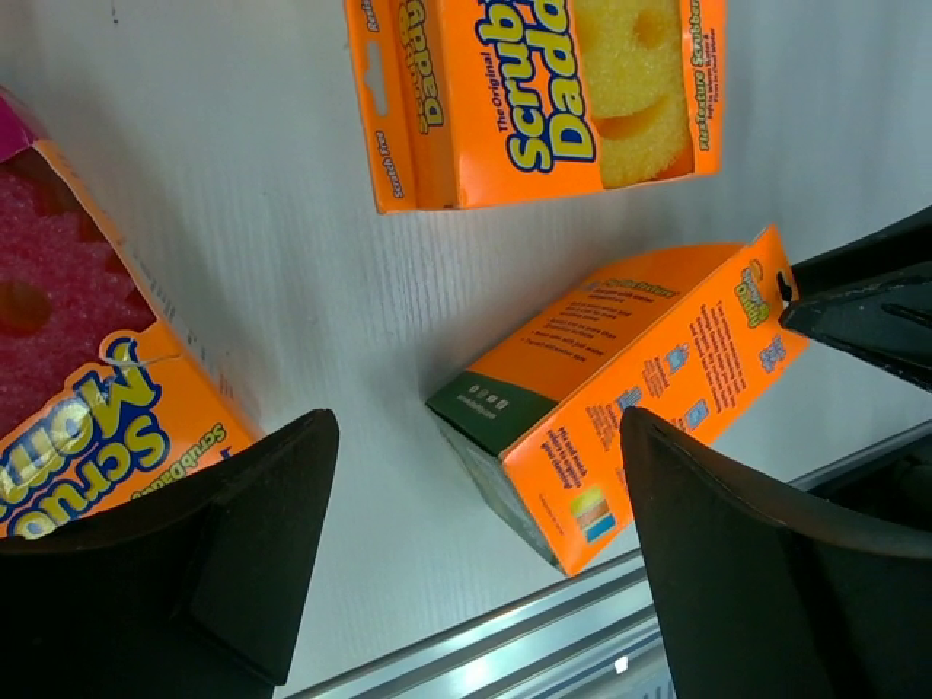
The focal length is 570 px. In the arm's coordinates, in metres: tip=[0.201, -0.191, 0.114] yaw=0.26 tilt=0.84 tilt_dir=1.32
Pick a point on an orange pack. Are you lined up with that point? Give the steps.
Orange pack: pixel (497, 101)
Spot straight below the gripper: (363, 361)
Offset right in the image ≈ 0.038 m
Offset up in the image ≈ 0.096 m
Image right, in the arm's axes = (cos(yaw), sin(yaw)) = (cos(0.26), sin(0.26)) = (0.966, 0.257)
Image up, in the arm's axes = (-sin(yaw), cos(yaw)) = (-0.257, 0.966)
Move = offset right × image right + offset up × image up = 0.038 × (0.966, 0.257) + 0.096 × (-0.257, 0.966) = (0.012, 0.103) m
New position = tip + move = (0.201, -0.191) + (0.012, 0.103) = (0.213, -0.088) m
Length of the move = √(0.012² + 0.103²) = 0.104 m
Lined up (within 0.02 m)? 0.104 ≥ 0.02, so no
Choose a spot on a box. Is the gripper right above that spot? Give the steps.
Box: pixel (674, 334)
Spot straight below the gripper: (363, 361)
Offset right in the image ≈ 0.106 m
Offset up in the image ≈ 0.012 m
Image right, in the arm's axes = (cos(yaw), sin(yaw)) = (cos(0.26), sin(0.26)) = (0.966, 0.257)
Image up, in the arm's axes = (-sin(yaw), cos(yaw)) = (-0.257, 0.966)
Move = offset right × image right + offset up × image up = 0.106 × (0.966, 0.257) + 0.012 × (-0.257, 0.966) = (0.099, 0.039) m
New position = tip + move = (0.201, -0.191) + (0.099, 0.039) = (0.300, -0.152) m
Length of the move = √(0.099² + 0.039²) = 0.106 m
Lined up (within 0.02 m)? 0.106 ≥ 0.02, so no
